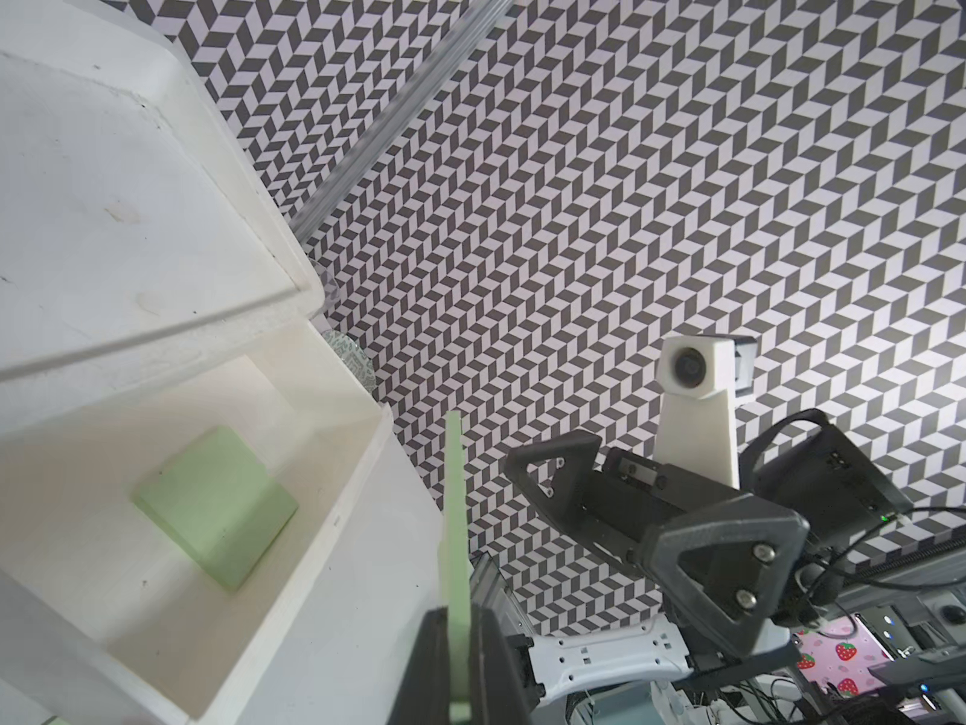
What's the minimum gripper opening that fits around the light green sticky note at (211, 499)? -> Approx. 8.0 cm.
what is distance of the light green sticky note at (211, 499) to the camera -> Approx. 25.7 cm.
